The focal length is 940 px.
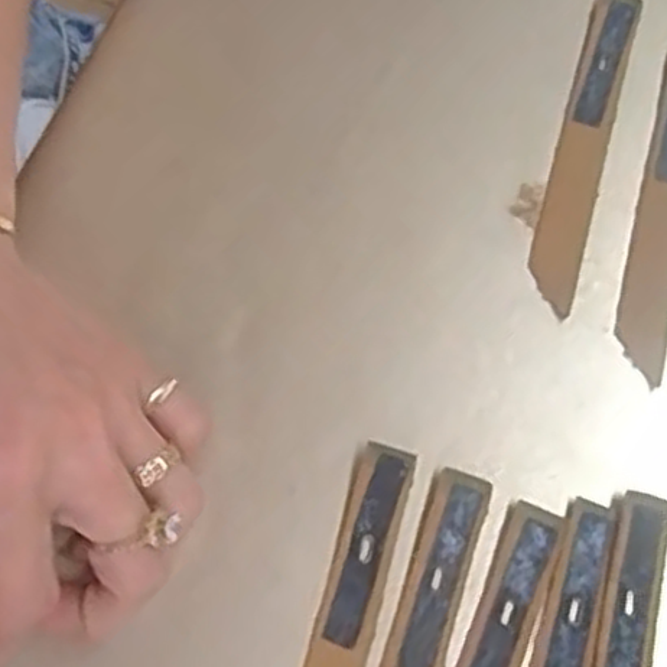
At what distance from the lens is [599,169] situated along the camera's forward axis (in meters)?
0.317

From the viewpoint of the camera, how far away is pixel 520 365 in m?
0.302

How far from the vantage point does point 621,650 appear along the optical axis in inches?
10.91

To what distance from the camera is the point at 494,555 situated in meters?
0.286

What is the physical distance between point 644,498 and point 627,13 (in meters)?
0.172

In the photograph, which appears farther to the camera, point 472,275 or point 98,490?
point 472,275

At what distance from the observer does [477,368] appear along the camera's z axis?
0.992 feet

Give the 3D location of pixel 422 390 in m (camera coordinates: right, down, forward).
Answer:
(0.028, 0.017, 0.302)

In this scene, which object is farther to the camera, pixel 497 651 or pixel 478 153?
pixel 478 153

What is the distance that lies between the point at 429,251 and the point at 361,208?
0.028 metres

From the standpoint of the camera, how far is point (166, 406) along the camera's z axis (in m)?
0.281

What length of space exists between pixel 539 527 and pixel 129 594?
0.382 feet

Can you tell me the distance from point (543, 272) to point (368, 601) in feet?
0.380

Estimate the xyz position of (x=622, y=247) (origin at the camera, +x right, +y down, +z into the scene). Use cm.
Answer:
(9.7, -2.9, 30.9)

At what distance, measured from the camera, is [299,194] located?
1.057ft

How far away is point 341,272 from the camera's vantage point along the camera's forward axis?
312 mm

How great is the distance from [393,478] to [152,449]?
0.235 ft

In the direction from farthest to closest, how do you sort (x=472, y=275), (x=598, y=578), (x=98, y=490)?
(x=472, y=275)
(x=598, y=578)
(x=98, y=490)

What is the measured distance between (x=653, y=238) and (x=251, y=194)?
0.137m

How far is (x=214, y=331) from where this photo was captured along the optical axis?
306 mm

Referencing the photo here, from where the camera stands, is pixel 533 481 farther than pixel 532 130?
No

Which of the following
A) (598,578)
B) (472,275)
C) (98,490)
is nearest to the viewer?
(98,490)

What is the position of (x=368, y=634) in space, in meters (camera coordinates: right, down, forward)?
(0.011, 0.084, 0.282)
